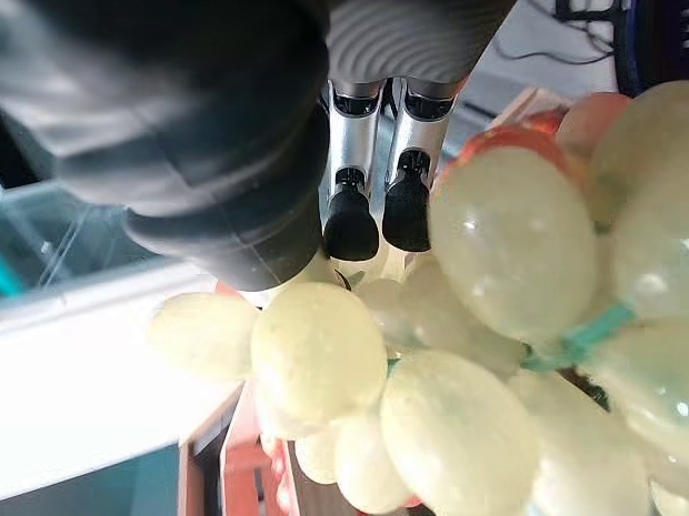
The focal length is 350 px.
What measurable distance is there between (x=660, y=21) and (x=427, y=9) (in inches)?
21.94

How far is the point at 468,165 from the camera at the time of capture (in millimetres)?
72

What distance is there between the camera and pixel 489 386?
0.073m

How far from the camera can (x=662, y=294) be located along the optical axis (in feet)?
0.199

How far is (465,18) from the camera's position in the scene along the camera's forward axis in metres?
0.079

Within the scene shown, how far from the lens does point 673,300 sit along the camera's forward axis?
0.061 meters

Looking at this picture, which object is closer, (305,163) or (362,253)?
(305,163)

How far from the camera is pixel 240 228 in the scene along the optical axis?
0.073 meters

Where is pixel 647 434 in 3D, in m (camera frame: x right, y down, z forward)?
(0.055, 0.032, 0.066)

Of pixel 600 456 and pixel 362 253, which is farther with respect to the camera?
pixel 362 253

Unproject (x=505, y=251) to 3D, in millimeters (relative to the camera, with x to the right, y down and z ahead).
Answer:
(29, -1, 65)

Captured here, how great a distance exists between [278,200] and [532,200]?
0.047 m

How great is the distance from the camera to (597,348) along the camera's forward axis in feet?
0.213

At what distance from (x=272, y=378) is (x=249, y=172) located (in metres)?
0.043

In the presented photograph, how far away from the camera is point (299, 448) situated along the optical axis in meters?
0.109

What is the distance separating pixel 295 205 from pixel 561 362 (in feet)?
0.204

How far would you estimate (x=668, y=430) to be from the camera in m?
0.063

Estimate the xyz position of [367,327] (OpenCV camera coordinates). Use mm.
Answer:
(5, 16, 81)

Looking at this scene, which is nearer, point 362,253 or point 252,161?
point 252,161

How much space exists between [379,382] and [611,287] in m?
0.047
